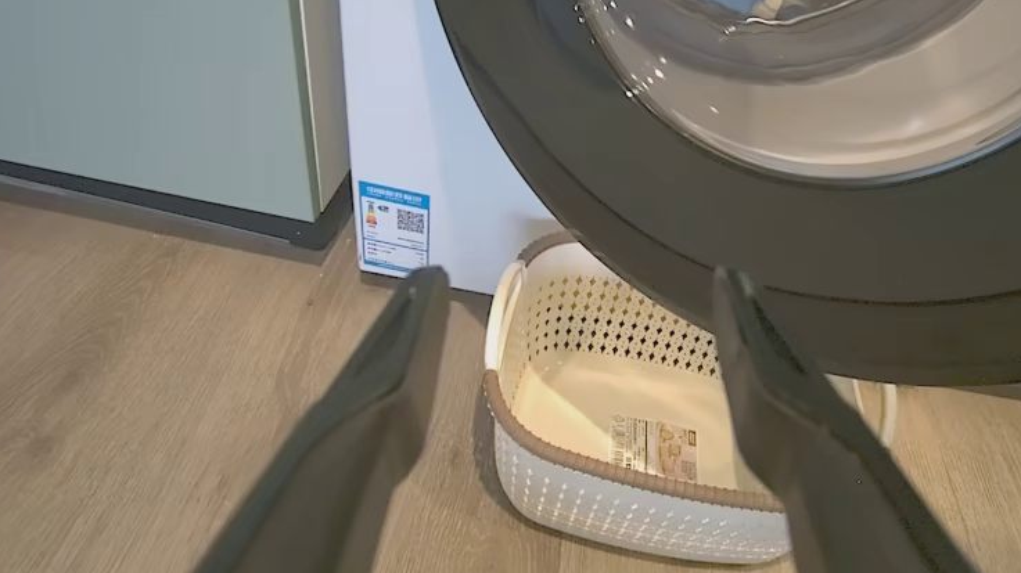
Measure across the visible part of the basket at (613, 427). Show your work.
Physical span ≈ 25.5 cm
Edge pixels: (539, 242), (665, 555)
Span in the image = sqrt((665 - 539)^2 + (555 - 242)^2) = 337 px
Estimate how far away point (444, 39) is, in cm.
49.8
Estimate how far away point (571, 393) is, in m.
0.620
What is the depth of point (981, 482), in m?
0.618
